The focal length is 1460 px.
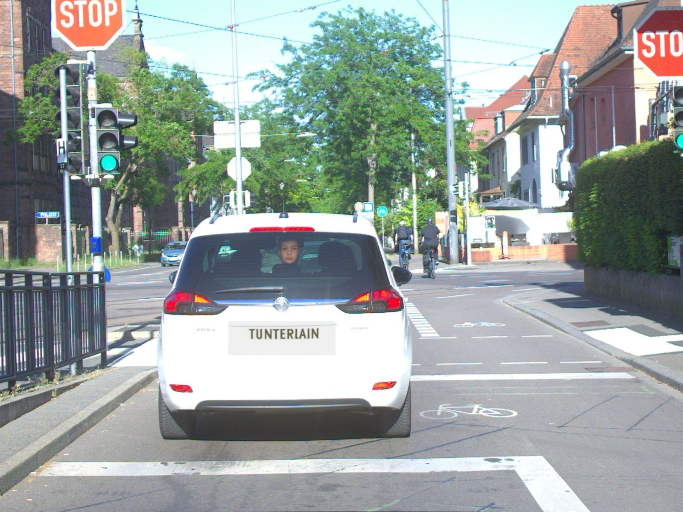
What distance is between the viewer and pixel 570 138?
79.1m

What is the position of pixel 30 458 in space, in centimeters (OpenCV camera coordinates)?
(-195, 126, 921)

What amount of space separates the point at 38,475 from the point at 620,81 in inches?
2025

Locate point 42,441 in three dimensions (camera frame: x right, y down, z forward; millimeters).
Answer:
(-2016, 1246, 9896)

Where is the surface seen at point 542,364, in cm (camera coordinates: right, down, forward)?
(222, 119, 1614)

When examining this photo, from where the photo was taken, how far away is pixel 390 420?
10.3 m

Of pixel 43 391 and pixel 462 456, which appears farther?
pixel 43 391

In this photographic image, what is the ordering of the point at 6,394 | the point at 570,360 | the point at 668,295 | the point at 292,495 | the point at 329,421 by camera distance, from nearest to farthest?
the point at 292,495 < the point at 329,421 < the point at 6,394 < the point at 570,360 < the point at 668,295

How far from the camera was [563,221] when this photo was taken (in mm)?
64404

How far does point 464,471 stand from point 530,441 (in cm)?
140

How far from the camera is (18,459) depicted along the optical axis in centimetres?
921

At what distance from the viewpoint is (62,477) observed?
912 centimetres

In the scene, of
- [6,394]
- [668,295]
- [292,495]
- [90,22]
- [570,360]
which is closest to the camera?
[292,495]

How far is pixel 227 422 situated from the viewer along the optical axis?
11.0 metres

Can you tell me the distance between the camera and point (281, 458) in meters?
9.82

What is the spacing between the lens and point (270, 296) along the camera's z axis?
31.4ft

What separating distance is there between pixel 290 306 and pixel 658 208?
549 inches

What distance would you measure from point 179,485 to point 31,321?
3532 millimetres

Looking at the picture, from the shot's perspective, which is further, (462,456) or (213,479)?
(462,456)

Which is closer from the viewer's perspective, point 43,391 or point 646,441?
point 646,441

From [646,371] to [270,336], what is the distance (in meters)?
6.91

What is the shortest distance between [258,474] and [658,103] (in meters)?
44.9

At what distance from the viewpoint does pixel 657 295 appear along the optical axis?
22.8 m
